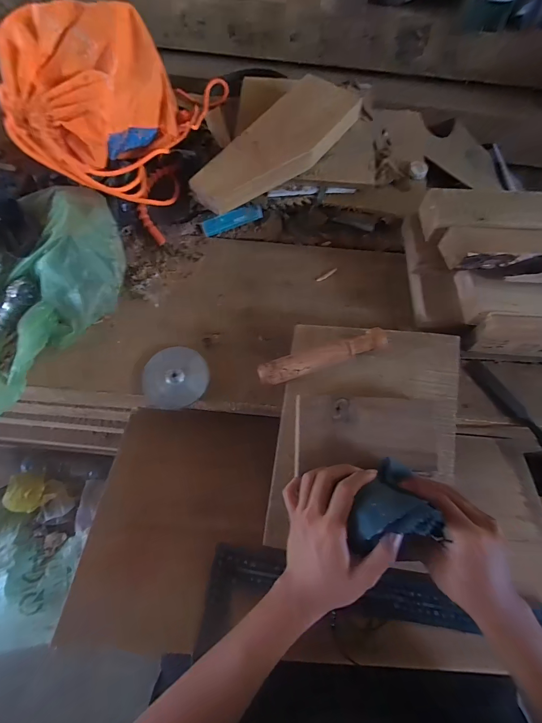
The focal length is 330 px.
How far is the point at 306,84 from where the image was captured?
58.3 cm

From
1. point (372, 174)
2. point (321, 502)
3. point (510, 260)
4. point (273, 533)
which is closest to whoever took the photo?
point (321, 502)

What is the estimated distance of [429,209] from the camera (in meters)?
0.519

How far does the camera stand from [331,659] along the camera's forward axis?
13.96 inches

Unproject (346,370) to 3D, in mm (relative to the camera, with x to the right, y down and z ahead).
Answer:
(108, 13, 461)

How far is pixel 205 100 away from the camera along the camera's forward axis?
0.636m

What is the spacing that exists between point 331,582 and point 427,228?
1.659ft

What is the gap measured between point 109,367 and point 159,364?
2.95 inches

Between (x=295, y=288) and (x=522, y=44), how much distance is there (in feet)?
2.938

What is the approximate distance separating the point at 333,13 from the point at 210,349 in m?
0.852

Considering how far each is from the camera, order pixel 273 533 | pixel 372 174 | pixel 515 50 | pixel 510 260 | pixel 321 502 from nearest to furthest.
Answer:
pixel 321 502, pixel 273 533, pixel 510 260, pixel 372 174, pixel 515 50

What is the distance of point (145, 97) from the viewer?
0.486 m

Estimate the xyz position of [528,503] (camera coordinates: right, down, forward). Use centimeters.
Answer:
(38.5, 21.2, 48.7)

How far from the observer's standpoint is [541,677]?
0.961 ft

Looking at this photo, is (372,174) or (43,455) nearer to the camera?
(372,174)

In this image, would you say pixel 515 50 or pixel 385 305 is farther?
pixel 515 50

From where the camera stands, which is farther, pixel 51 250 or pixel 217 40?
pixel 217 40

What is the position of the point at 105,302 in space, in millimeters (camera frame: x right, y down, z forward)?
(-251, -89, 492)

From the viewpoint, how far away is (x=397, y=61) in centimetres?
84.0

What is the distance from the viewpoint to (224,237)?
602mm

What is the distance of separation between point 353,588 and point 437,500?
0.119 metres

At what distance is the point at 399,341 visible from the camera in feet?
1.447

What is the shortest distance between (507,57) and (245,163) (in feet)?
2.802
